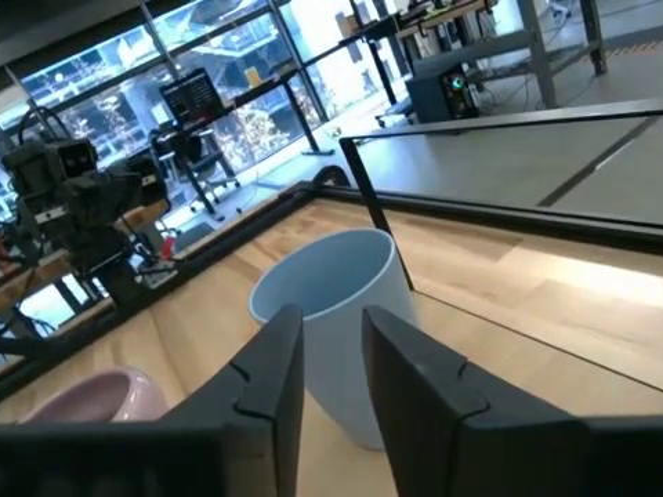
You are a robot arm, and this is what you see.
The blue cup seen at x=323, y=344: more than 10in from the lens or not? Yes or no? no
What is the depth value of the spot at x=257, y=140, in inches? 175.8in
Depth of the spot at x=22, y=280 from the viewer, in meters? 1.462m
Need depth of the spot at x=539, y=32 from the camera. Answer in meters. 2.840m
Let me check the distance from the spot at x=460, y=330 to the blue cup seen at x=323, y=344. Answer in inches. 7.7in
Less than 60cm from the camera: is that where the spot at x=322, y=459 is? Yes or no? yes
